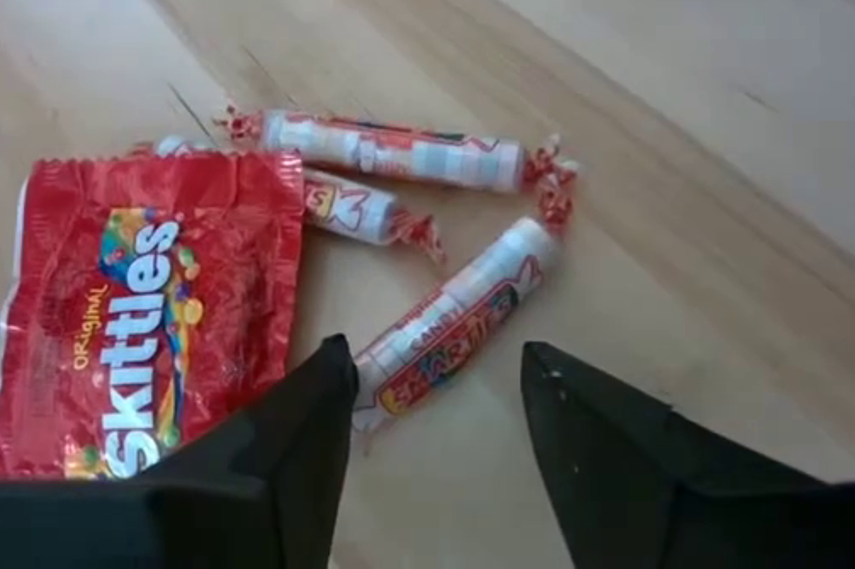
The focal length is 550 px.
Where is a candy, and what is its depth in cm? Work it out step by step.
Position in the image: (356, 145)
Edge pixels: (230, 132), (549, 169)
Apparent size = √((549 - 230)² + (169 - 132)²) = 321 px
Physical size ≈ 7.8 cm
Depth = focal length × physical size / apparent size = 550 × 7.8 / 321 = 13.4 cm
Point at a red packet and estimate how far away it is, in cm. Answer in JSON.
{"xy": [148, 311], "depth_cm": 12.1}
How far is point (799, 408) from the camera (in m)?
0.107
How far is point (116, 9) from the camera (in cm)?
16.8
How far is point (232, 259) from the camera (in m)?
0.119
